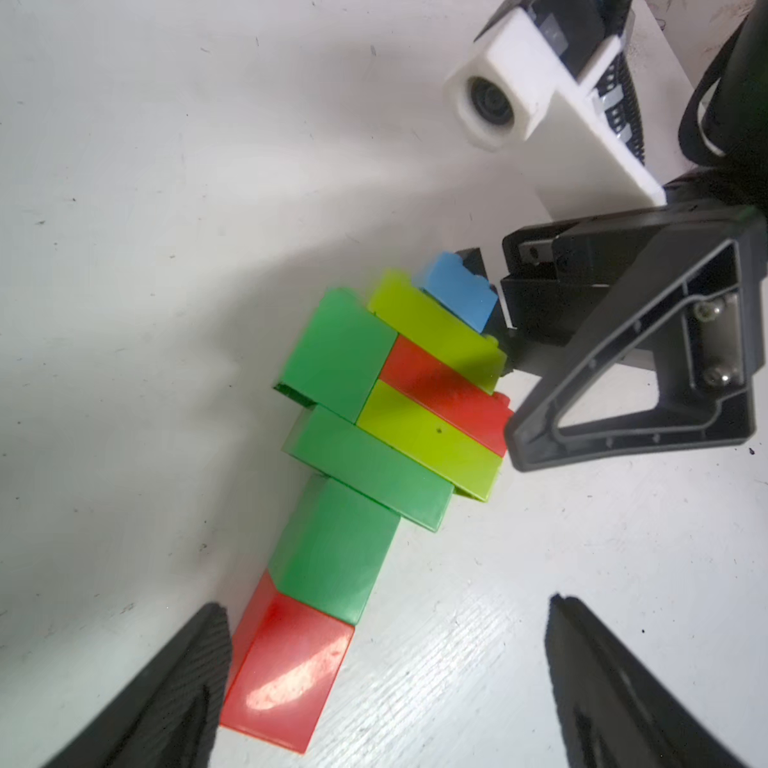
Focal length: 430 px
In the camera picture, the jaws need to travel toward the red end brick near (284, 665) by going down.
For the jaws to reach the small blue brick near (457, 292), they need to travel 1.1 inches to the right, 1.4 inches up and 4.7 inches forward.
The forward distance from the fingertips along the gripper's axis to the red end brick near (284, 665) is 1.1 inches.
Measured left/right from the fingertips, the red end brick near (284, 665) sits 1.5 inches to the left.
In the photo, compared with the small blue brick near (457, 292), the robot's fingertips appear lower.
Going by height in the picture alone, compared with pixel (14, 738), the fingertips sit higher.
